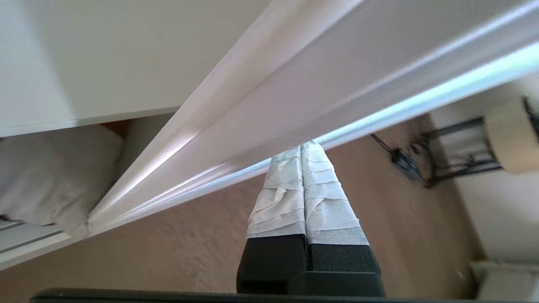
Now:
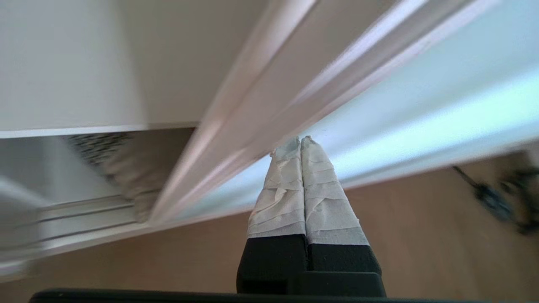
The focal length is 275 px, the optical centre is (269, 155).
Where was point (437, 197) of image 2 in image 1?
[358, 165]
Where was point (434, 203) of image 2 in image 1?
[355, 171]
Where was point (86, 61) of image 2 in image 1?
out of view
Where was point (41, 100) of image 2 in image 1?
out of view
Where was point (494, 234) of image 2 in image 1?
[407, 192]
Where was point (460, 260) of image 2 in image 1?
[380, 221]
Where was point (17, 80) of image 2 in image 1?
out of view
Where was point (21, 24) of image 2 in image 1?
out of view
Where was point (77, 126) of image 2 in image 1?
out of view
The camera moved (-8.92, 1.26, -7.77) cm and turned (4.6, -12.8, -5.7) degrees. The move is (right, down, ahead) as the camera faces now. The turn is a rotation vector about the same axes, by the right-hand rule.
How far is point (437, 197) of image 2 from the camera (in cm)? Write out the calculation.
In image 1: (358, 165)
Lens distortion: small
With the camera's turn undone = (358, 165) rotated by (-4.6, 12.8, 5.7) degrees = (431, 203)
Disparity in x = 431 - 437 = -6 px, too small to triangulate
Depth ≈ 134.2 cm
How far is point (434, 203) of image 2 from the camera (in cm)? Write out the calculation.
In image 1: (355, 171)
Lens distortion: small
With the camera's turn undone = (355, 171) rotated by (-4.6, 12.8, 5.7) degrees = (427, 209)
Disparity in x = 427 - 434 = -7 px, too small to triangulate
Depth ≈ 132.1 cm
